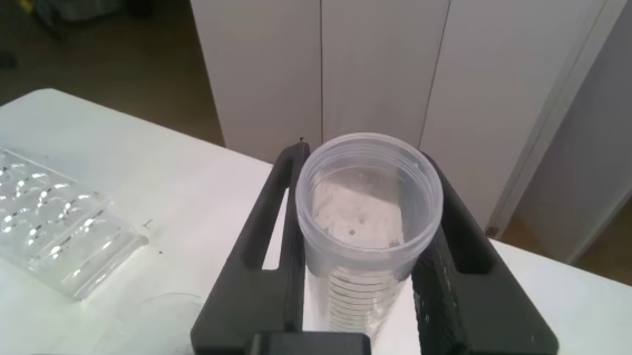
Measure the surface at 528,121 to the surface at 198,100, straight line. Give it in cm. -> roughly 170.1 cm
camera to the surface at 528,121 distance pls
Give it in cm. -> roughly 80.0 cm
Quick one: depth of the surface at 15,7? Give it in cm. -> roughly 283.5 cm
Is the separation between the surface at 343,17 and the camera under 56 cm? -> nope
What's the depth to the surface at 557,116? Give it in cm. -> roughly 76.8 cm
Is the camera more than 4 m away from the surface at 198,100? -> nope
